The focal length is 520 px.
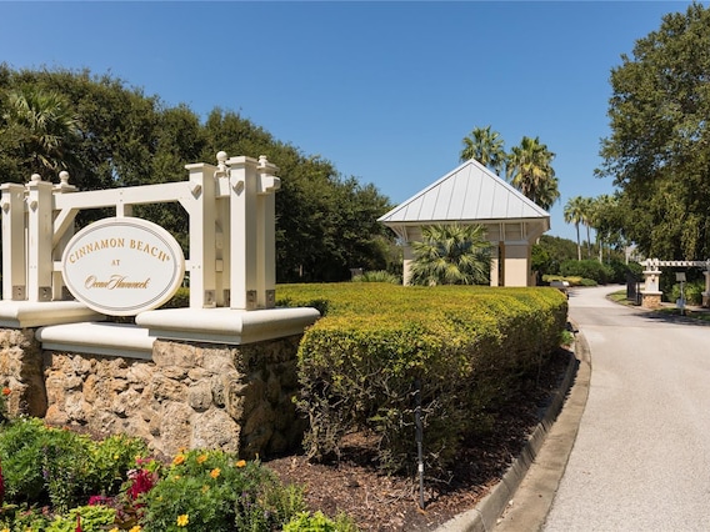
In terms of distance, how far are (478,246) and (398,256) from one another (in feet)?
95.7

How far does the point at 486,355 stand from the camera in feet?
15.2

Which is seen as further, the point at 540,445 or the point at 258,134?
the point at 258,134

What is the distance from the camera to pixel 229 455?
375cm

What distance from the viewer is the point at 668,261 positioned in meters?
28.2

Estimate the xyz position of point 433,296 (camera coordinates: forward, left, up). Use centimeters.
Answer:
(630, -95, -37)

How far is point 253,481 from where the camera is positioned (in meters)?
3.17

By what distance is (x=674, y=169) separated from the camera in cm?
2075

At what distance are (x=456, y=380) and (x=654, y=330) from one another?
15382mm

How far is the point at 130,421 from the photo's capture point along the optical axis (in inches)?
186

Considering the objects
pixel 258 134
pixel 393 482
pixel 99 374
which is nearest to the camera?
pixel 393 482

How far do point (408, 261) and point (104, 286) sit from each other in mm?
12367

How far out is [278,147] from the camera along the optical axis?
98.6 feet

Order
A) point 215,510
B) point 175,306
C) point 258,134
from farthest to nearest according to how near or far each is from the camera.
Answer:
point 258,134 > point 175,306 > point 215,510

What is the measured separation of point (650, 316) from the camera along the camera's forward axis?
71.3 feet

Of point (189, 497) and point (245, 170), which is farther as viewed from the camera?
point (245, 170)

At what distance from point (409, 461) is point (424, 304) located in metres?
1.74

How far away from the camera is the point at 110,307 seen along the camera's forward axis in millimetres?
5195

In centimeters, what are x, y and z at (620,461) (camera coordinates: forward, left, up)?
(521, -264, -195)

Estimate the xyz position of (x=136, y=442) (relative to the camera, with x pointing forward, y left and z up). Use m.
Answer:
(4.09, 1.75, -1.42)

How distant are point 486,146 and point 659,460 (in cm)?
3488

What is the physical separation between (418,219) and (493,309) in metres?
11.9

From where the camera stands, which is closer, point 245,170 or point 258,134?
point 245,170
